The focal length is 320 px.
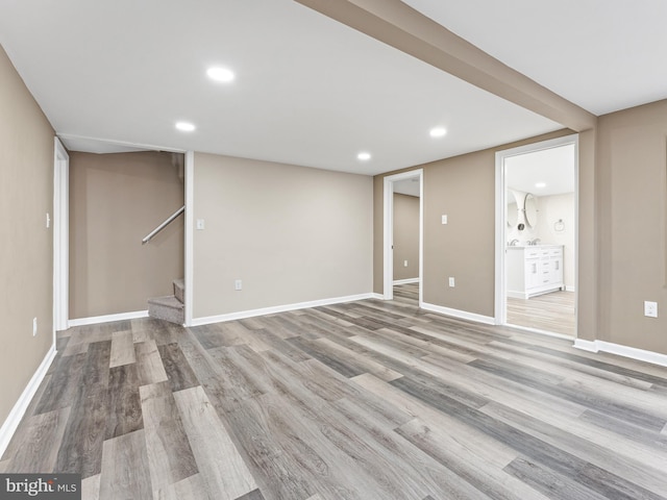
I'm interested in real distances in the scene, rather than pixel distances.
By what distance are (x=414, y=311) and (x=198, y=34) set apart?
3.91 meters

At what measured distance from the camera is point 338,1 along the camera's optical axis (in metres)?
1.25

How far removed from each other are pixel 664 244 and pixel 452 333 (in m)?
1.90

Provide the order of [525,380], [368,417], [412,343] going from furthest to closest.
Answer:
[412,343]
[525,380]
[368,417]

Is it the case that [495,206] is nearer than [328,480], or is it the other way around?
[328,480]

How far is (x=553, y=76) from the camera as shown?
218 centimetres

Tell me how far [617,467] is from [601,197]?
2373mm

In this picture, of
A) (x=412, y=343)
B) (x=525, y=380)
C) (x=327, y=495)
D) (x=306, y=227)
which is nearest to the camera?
(x=327, y=495)

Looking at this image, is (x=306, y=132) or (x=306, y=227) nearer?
(x=306, y=132)

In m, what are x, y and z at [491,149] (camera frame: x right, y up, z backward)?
(1.89, 1.20, -3.79)

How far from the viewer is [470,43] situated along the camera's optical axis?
1.77 meters

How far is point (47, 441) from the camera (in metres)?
1.65

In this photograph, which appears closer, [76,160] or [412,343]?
[412,343]

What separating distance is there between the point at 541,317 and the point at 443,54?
3865 mm

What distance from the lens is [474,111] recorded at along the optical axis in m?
2.68

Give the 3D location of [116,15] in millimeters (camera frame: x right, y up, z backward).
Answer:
(-1035, 1119, -1510)

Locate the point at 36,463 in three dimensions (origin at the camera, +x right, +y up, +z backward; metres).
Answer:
(-1.39, -1.00, -1.49)

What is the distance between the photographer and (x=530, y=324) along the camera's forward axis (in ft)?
12.6

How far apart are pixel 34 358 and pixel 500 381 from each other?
3.39m

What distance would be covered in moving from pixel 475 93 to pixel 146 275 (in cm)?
435

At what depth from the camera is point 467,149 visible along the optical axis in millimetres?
3867

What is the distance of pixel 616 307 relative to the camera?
2834 millimetres

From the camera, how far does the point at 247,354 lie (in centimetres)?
288
